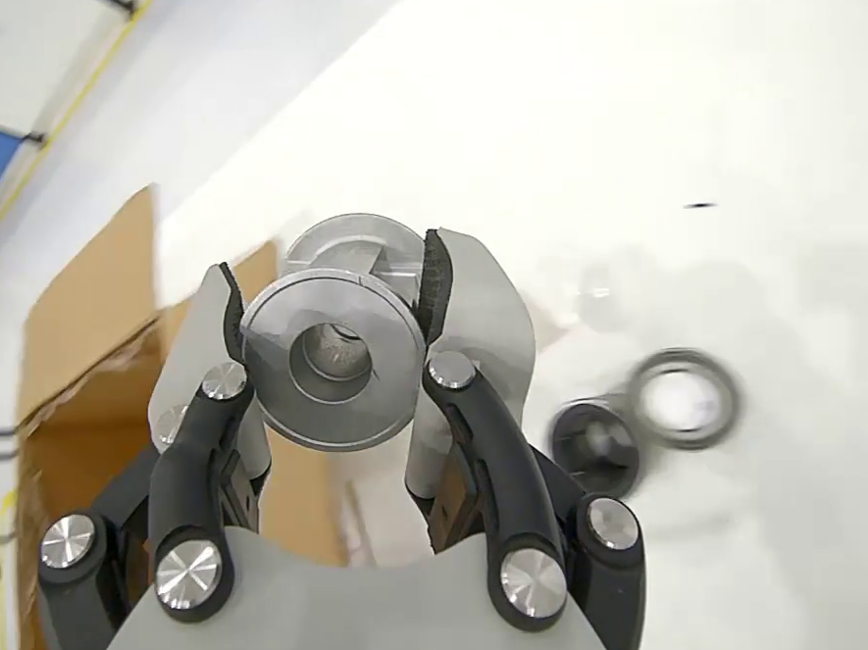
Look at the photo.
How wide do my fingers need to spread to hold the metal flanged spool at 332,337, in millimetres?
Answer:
Just about 41 mm.
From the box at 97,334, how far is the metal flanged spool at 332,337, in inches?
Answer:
It comes to 14.6 in.
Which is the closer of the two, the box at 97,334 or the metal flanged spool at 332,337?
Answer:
The nearer one is the metal flanged spool.
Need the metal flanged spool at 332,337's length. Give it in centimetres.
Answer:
About 6.1 cm, I think.
